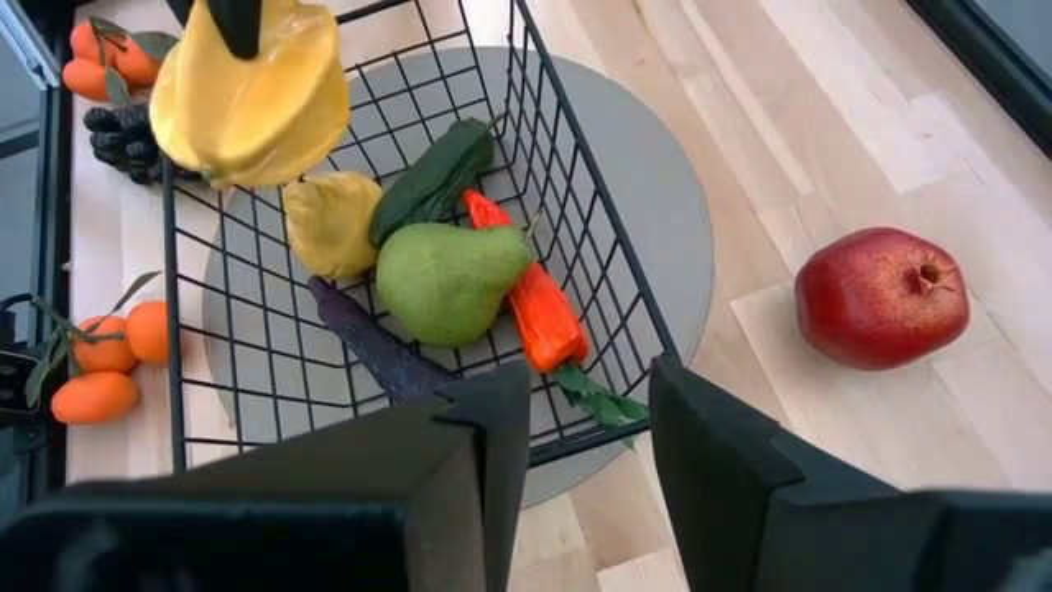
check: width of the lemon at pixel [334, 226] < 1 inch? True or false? false
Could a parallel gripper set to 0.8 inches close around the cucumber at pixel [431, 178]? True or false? false
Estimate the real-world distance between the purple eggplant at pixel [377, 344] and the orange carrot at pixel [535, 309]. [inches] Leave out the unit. 4.1
